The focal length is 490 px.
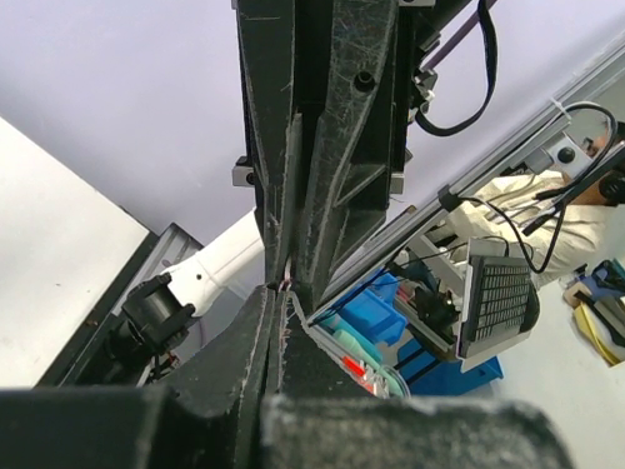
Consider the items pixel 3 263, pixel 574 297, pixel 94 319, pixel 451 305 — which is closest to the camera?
pixel 3 263

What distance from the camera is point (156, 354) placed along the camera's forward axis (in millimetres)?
639

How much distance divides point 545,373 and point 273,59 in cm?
280.5

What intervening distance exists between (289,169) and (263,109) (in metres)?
0.025

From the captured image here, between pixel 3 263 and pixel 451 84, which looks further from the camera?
pixel 451 84

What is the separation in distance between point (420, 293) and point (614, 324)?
4.974ft

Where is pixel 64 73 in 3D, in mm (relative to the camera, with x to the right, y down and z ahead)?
(-403, -262, 781)

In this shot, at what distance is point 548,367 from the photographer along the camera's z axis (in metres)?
2.593

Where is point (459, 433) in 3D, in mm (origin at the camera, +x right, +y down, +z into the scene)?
(10, 13, 32)

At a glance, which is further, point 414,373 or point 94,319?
point 414,373

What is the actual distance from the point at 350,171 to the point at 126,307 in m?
0.464

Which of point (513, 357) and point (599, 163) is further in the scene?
point (513, 357)

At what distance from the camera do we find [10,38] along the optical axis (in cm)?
76.0

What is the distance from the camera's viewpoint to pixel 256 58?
178 millimetres

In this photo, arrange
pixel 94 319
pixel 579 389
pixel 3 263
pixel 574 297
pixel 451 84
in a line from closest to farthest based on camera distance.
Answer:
pixel 3 263 < pixel 94 319 < pixel 451 84 < pixel 579 389 < pixel 574 297

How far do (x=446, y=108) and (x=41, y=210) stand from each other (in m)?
0.620

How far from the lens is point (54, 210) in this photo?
0.718 m

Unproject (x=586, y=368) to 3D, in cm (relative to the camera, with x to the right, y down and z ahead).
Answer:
(134.8, 65.8, 244.0)

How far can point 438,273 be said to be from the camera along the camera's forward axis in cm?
90.5

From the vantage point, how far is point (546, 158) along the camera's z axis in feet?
2.425

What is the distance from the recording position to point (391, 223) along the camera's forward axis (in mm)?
855

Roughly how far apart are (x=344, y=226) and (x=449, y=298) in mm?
1420

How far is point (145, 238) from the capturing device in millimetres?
829
